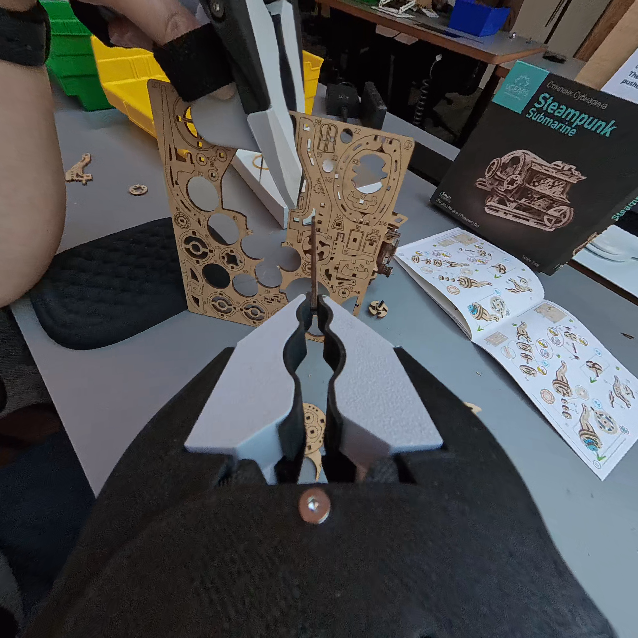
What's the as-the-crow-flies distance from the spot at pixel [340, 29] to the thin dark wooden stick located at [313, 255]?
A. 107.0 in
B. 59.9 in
A
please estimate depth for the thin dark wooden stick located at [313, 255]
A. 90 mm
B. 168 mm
B
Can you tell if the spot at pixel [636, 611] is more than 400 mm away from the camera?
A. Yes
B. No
B
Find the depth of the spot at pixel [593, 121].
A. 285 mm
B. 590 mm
A
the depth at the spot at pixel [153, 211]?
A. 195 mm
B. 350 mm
B
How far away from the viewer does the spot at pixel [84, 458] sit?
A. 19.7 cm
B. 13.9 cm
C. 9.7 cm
A
